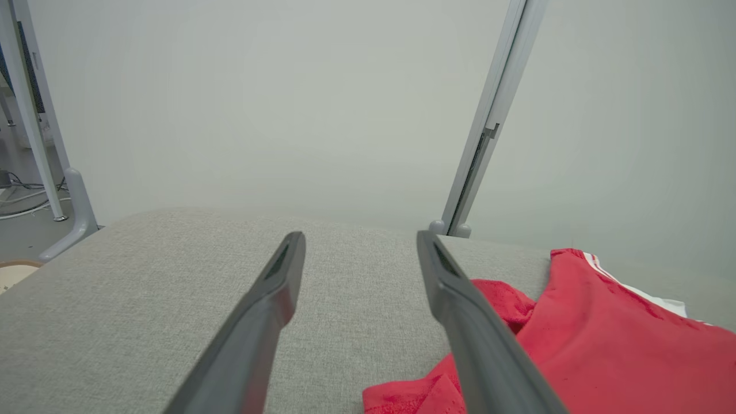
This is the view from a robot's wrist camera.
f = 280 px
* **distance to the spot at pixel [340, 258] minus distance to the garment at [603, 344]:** 4 inches
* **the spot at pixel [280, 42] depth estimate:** 23 inches
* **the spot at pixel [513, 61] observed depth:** 24 inches
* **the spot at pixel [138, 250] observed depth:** 12 inches
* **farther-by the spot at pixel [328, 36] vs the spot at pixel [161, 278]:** 13 inches
